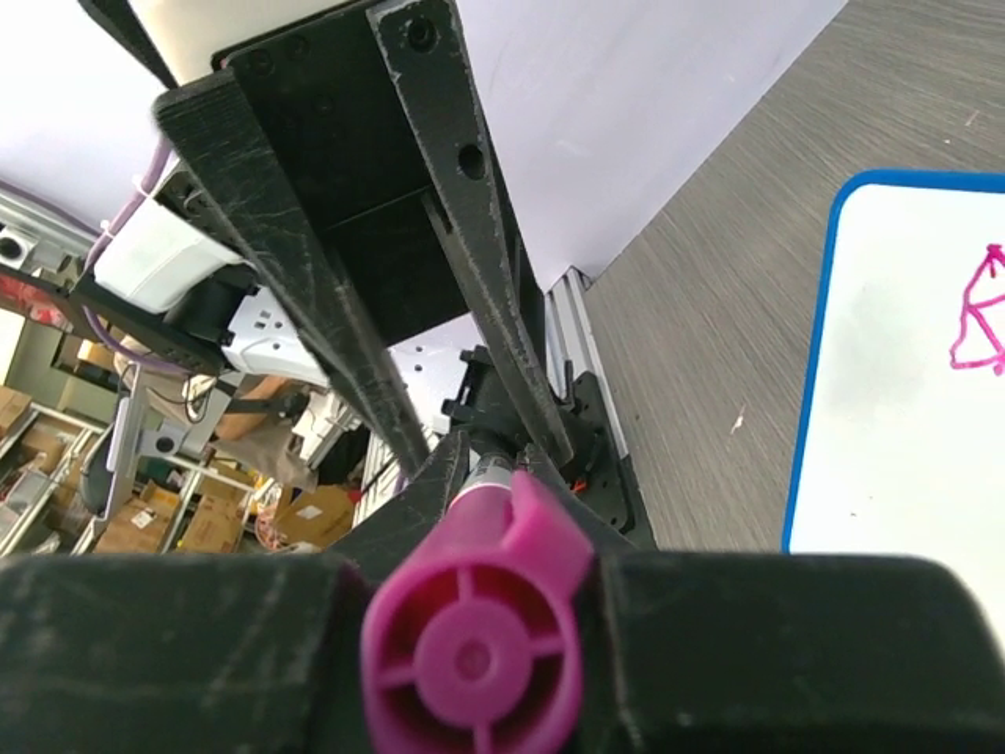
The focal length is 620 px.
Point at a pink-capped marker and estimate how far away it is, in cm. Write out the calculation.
Position in the image: (473, 666)
Edges: (374, 600), (573, 616)
Apparent size = √((573 - 374)² + (616 - 600)²) = 200 px
Real size ≈ 1.5 cm
Depth = focal length · real size / apparent size = 620 · 1.5 / 200 = 4.7 cm
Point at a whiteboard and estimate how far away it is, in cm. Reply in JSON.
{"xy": [899, 446], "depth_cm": 24.0}
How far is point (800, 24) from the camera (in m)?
0.60
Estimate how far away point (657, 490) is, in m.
0.48
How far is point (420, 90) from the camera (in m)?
0.15
